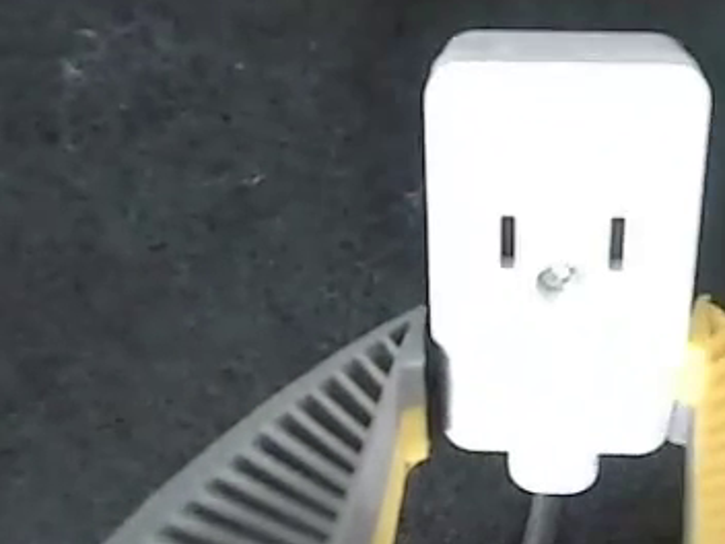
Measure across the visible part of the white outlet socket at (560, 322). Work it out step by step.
True span ≈ 5.5 cm
Edge pixels: (556, 495), (568, 32)
Span in the image = sqrt((568 - 556)^2 + (495 - 32)^2) = 463 px
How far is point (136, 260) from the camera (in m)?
0.116
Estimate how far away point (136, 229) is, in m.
0.114
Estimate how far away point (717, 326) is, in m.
0.115
